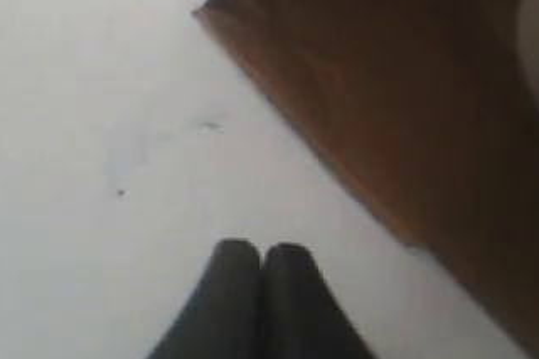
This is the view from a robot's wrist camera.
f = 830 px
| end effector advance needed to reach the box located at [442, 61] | 15.6 cm |
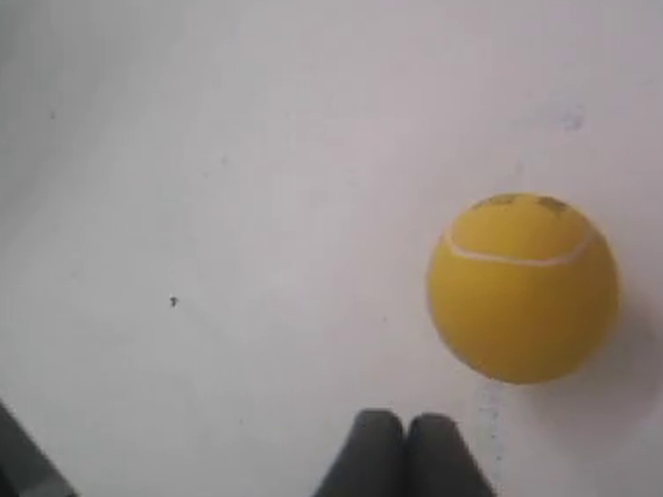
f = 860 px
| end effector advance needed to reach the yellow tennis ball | 11.9 cm |
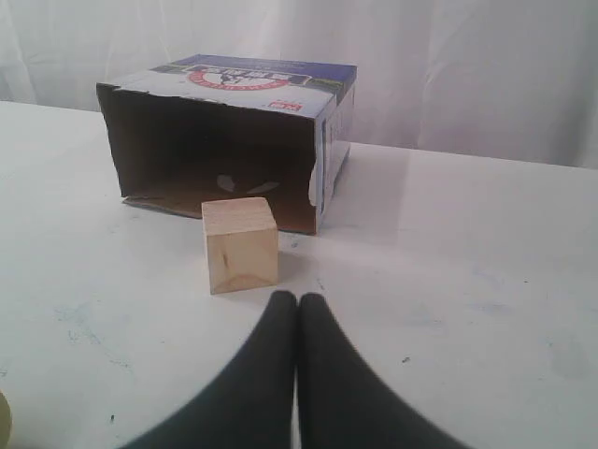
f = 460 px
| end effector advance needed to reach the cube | 25.7 cm |
